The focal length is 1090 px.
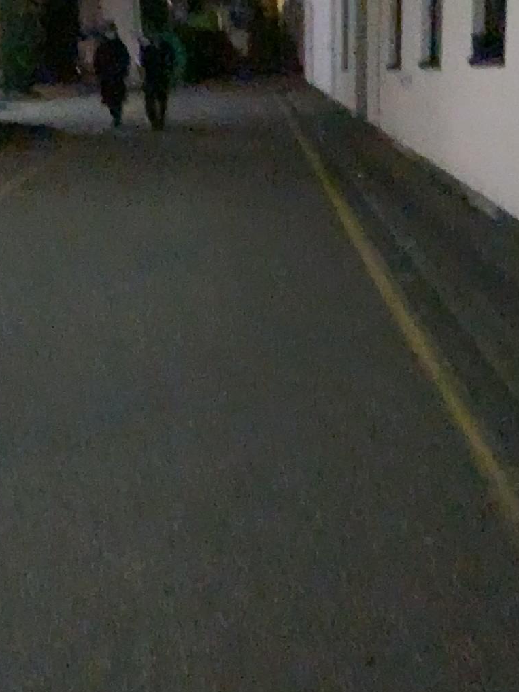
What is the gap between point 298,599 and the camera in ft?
9.46

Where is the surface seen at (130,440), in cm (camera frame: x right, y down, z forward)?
(-48, 35, 402)

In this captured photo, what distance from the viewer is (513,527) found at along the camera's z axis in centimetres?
332

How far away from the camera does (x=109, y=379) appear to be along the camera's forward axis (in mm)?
4743

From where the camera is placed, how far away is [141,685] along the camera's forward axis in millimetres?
2464

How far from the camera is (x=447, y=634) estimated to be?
8.92 ft

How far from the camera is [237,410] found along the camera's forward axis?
172 inches

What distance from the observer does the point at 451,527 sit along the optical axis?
131 inches

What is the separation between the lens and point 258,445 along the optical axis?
3.99 meters

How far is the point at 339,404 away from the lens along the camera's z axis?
4.42m
